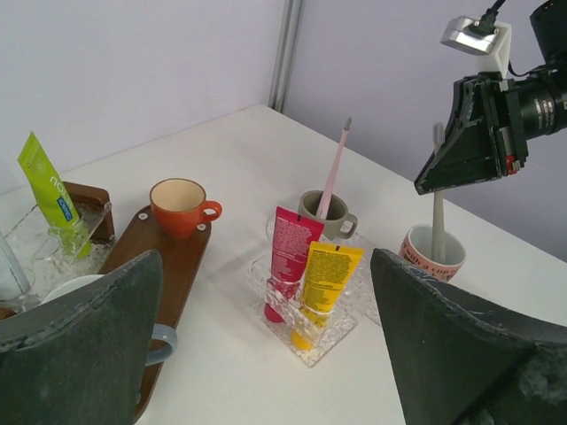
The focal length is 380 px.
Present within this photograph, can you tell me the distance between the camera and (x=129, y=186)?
567mm

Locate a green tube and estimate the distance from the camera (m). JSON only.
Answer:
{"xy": [46, 181], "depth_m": 0.356}

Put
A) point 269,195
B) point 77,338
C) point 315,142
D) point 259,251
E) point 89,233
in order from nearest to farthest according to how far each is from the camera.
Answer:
point 77,338 → point 89,233 → point 259,251 → point 269,195 → point 315,142

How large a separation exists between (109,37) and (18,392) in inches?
22.06

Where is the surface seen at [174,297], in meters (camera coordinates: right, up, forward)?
(-0.118, -0.092, 0.407)

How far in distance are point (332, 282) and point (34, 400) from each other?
28.9 centimetres

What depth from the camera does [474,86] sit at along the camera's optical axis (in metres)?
0.308

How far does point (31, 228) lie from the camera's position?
0.384 m

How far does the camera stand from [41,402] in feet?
0.226

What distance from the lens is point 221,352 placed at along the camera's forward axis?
391mm

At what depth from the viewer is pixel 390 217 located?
622 mm

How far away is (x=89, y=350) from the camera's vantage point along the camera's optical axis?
0.287 ft

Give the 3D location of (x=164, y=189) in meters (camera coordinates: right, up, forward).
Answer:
(-0.143, 0.028, 0.451)

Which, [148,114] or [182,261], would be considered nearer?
[182,261]

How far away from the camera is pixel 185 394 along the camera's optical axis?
0.352 m

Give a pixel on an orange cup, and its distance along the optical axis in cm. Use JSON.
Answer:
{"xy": [180, 206], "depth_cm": 45.5}

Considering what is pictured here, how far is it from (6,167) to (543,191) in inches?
32.38

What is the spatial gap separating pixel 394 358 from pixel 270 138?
0.659 m

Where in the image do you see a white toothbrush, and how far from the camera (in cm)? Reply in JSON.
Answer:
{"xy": [438, 213], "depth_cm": 42.8}

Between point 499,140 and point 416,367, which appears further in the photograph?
point 499,140
